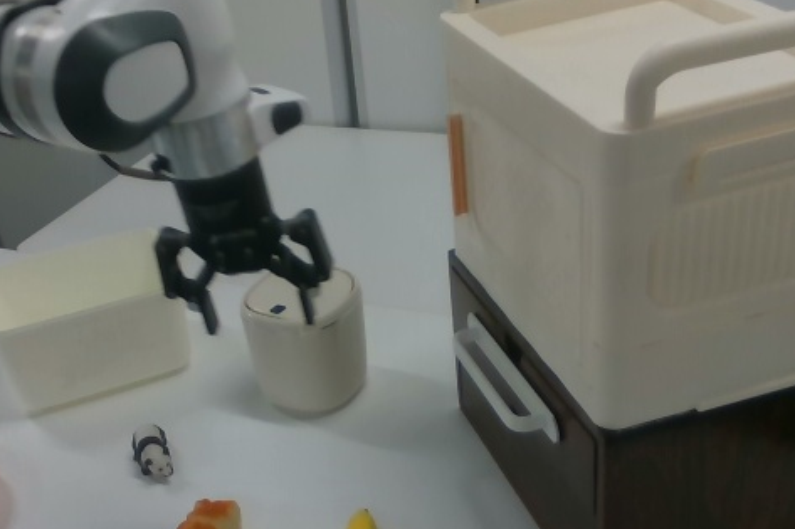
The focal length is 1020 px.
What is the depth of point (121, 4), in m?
0.686
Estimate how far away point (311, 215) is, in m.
0.853
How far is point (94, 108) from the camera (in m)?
0.675
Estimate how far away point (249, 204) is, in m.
0.818
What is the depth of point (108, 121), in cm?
68.2
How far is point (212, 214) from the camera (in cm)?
81.4
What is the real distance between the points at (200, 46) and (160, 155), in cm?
9.8
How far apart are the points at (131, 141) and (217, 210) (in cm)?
11.6
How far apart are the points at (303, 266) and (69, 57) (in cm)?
29.2
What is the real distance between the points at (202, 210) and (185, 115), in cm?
8.5
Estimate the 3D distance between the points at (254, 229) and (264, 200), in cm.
2.9
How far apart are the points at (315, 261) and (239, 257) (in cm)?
6.5
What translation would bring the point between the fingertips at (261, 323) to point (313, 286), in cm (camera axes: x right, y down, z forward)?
4.7, -3.1, -3.9
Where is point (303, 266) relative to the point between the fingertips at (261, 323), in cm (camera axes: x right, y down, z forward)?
3.9, -4.9, -3.3
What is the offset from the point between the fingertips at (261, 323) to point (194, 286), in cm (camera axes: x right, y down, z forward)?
-5.7, -3.1, -3.1
